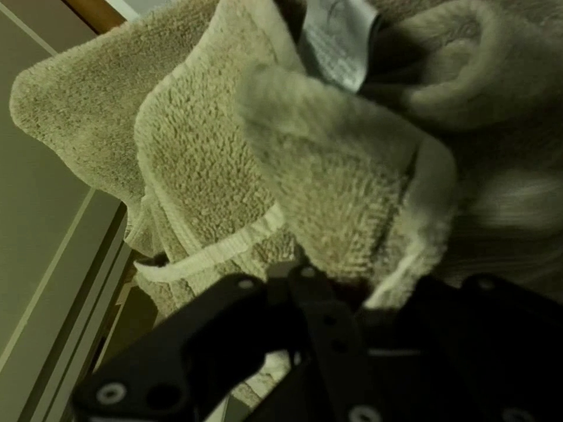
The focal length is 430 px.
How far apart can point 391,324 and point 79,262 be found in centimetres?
153.4

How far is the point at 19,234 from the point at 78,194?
0.250 m

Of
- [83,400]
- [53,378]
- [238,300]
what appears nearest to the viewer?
[83,400]

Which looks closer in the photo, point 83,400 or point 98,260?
point 83,400

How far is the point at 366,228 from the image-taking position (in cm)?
12.8

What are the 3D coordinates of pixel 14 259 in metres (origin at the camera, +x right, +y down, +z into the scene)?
(-0.827, 0.150, 1.282)

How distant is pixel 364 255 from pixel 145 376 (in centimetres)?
7.1

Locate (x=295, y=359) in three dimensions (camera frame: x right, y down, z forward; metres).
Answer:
(0.004, 0.041, 0.119)

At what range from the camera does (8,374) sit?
47.68 inches

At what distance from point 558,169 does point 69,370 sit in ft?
5.074

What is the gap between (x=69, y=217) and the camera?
1452mm

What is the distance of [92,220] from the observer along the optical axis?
1.517 meters

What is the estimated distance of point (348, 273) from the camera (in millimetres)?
131

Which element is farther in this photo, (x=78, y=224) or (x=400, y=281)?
(x=78, y=224)

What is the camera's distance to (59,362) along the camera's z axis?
134.0cm

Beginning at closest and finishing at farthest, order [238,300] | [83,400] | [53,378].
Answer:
[83,400] < [238,300] < [53,378]

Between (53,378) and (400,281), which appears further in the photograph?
(53,378)

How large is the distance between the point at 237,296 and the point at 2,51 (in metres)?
1.609

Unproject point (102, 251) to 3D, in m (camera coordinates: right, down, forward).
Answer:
(-0.647, 0.146, 1.521)

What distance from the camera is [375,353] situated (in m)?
0.100

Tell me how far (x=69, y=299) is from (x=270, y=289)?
1.485 meters

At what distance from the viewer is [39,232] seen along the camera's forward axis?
4.458ft

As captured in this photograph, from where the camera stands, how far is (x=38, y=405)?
4.157 feet
